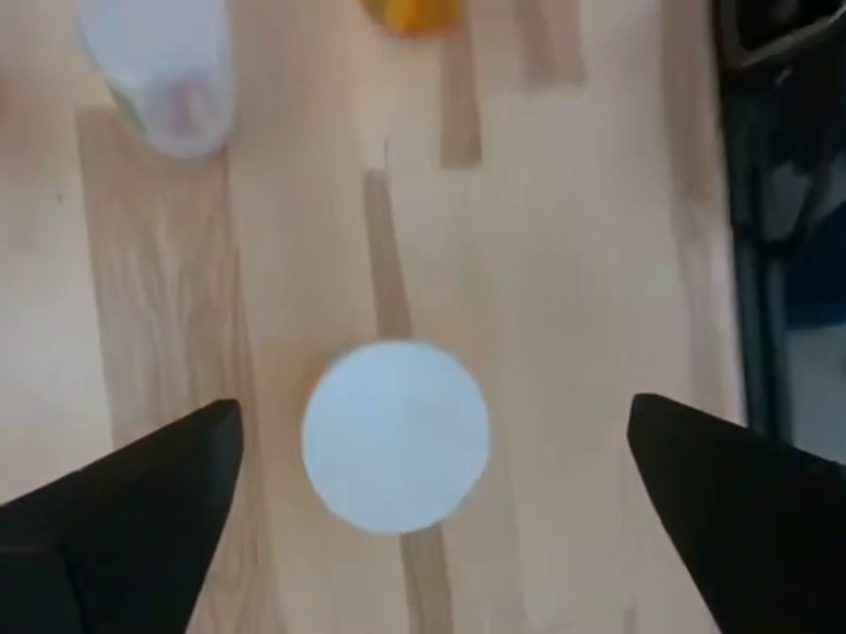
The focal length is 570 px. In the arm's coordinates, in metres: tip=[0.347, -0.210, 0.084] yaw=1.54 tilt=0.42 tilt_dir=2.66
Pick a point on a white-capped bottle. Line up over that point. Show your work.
White-capped bottle: pixel (397, 437)
Going straight down, the gripper lands at: (405, 407)
Gap right in the picture ≈ -0.002 m
Gap up in the picture ≈ -0.007 m
Picture right, in the arm's axes = (cos(yaw), sin(yaw)) = (cos(1.54), sin(1.54)) = (0.031, 1.000)
Picture up, in the arm's axes = (-sin(yaw), cos(yaw)) = (-1.000, 0.031)
Move = gap right × picture right + gap up × picture up = -0.002 × (0.031, 1.000) + (-0.007) × (-1.000, 0.031) = (0.007, -0.002) m
Goal = tip + move = (0.347, -0.210) + (0.007, -0.002) = (0.354, -0.212) m
Length of the move = √(0.007² + (-0.002)²) = 0.007 m
Lined up to begin with (within 0.02 m)? 0.007 < 0.02, so yes
